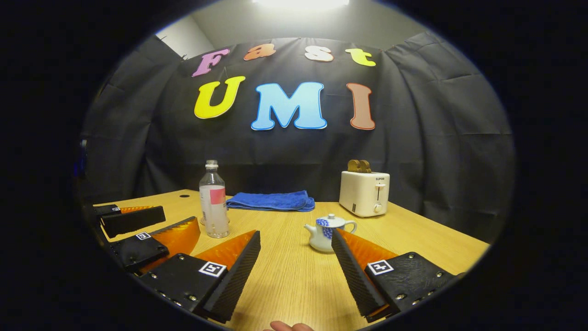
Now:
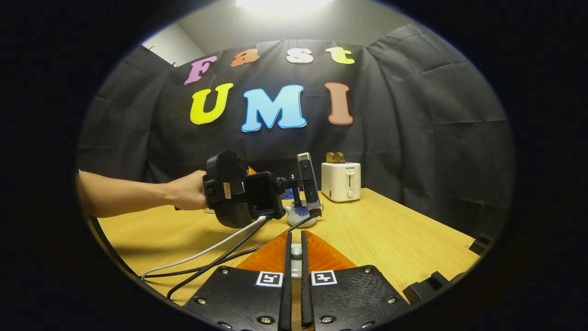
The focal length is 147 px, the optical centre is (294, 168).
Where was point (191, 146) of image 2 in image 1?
[193, 143]
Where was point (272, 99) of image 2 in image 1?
[288, 96]
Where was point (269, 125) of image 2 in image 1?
[284, 124]
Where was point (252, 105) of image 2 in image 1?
[266, 100]
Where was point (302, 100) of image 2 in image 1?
[322, 99]
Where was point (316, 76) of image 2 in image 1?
[337, 75]
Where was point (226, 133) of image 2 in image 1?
[234, 130]
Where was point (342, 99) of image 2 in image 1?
[364, 102]
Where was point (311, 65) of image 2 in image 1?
[331, 64]
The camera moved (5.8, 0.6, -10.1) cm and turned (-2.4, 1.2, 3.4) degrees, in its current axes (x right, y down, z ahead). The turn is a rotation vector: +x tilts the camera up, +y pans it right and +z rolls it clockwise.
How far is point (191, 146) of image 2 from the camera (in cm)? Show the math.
In image 1: (193, 143)
Lens distortion: too large to triangulate
Depth by eye ≈ 72.4 cm
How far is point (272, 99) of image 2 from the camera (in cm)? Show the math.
In image 1: (288, 96)
Lens distortion: too large to triangulate
Depth by eye ≈ 73.0 cm
